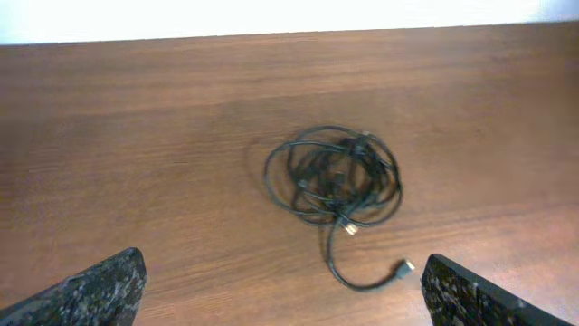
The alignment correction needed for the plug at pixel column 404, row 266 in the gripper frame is 157 millimetres right and 230 millimetres down.
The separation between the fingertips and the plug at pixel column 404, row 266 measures 360 millimetres.
